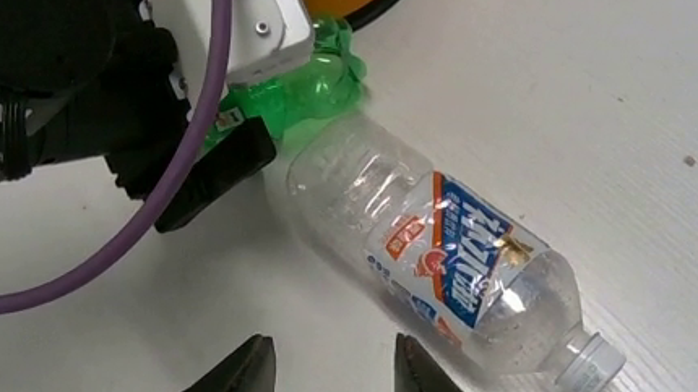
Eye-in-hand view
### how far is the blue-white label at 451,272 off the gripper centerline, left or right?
Estimate: 4.7 centimetres to the right.

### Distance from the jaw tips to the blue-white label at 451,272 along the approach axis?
Looks like 11.1 centimetres.

